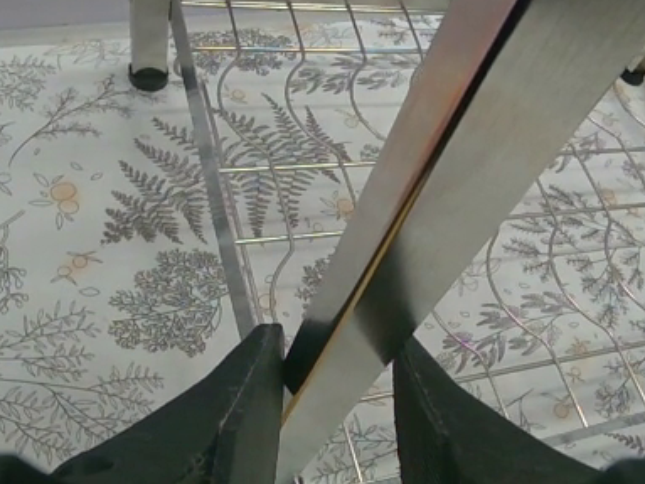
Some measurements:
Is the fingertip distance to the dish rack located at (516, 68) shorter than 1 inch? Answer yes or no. No.
